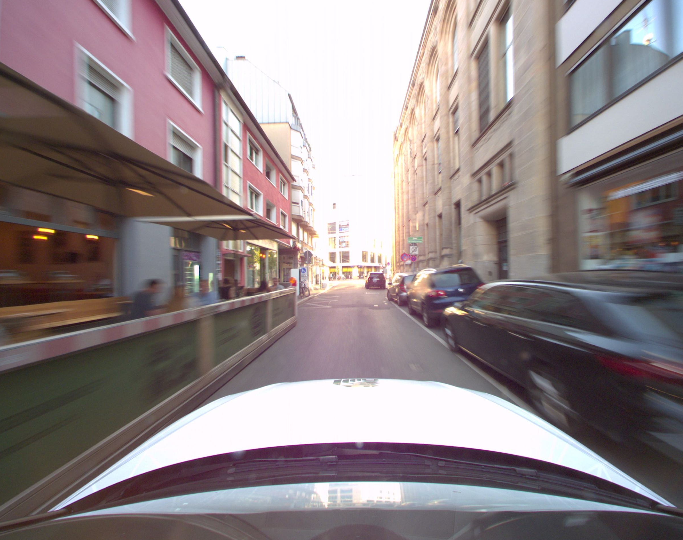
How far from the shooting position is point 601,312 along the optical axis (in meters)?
2.27

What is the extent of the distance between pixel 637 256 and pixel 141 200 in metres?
10.9

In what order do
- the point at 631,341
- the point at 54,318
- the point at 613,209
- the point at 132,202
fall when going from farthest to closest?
the point at 613,209, the point at 54,318, the point at 132,202, the point at 631,341

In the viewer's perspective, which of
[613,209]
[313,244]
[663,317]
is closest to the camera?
[663,317]

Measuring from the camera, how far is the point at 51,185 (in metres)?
4.01

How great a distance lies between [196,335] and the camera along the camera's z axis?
353 cm

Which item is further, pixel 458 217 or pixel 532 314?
pixel 458 217

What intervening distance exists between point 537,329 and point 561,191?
6.67 metres

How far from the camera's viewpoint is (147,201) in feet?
16.3

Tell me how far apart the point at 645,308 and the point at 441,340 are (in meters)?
4.24

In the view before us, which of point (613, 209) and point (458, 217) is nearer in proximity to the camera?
point (613, 209)

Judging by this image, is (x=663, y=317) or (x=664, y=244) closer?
(x=663, y=317)

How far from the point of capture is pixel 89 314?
21.8ft

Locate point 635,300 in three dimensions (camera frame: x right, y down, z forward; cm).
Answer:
(246, 25, 223)

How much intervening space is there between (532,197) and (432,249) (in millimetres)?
12235

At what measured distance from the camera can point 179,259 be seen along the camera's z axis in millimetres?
10304

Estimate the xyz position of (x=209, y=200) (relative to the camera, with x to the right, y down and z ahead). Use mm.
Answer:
(-2293, -1202, 4962)

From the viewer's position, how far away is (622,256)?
7173 millimetres

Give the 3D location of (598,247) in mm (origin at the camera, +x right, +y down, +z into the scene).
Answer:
(6400, -541, 6691)

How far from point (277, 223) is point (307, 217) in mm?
9448

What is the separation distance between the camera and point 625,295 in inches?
88.3

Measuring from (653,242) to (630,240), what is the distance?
1776 mm

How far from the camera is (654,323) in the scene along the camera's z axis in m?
2.39
